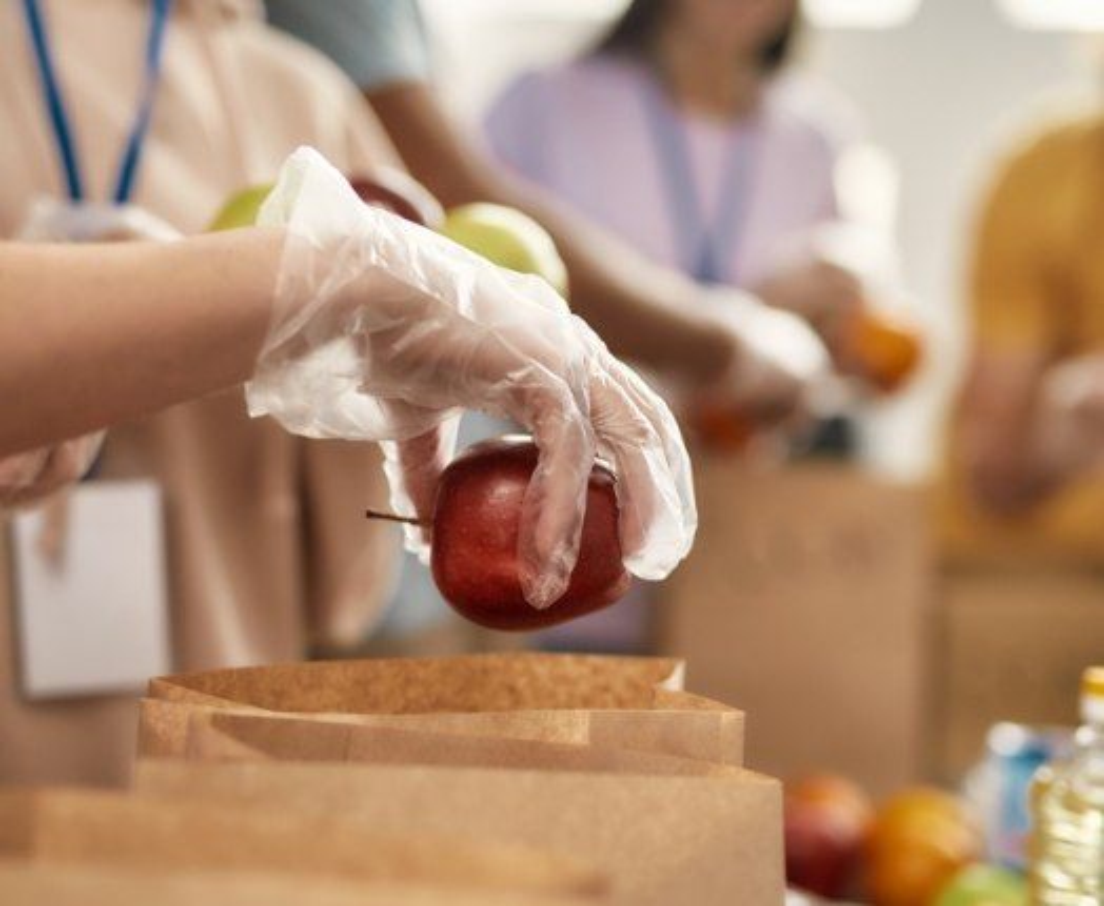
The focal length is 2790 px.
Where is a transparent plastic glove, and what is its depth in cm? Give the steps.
Pixel: (449, 359)
Edges: (260, 224), (690, 536)
Size in the image = √((690 - 260)² + (536 - 224)²) = 531 px
True size ≈ 23.1 cm
Distance from the camera = focal length × true size / size in the image = 2790 × 23.1 / 531 = 121.4 cm
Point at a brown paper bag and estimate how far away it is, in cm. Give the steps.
Pixel: (468, 700)
Edges: (152, 692), (742, 717)
Size in the image = √((742 - 152)² + (717 - 692)²) = 591 px
True size ≈ 25.9 cm
Distance from the camera = focal length × true size / size in the image = 2790 × 25.9 / 591 = 122.3 cm
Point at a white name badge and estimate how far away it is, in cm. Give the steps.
Pixel: (91, 593)
Edges: (79, 694), (106, 483)
Size in the image = √((106 - 79)² + (694 - 483)²) = 213 px
True size ≈ 11.6 cm
Distance from the camera = focal length × true size / size in the image = 2790 × 11.6 / 213 = 151.9 cm
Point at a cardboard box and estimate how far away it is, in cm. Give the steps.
Pixel: (810, 618)
Edges: (751, 466), (873, 791)
Size in the image = √((873 - 751)² + (791 - 466)²) = 347 px
True size ≈ 28.7 cm
Distance from the camera = focal length × true size / size in the image = 2790 × 28.7 / 347 = 230.8 cm
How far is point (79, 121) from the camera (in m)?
1.513
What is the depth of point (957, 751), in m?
2.493
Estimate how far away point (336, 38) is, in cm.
172.1
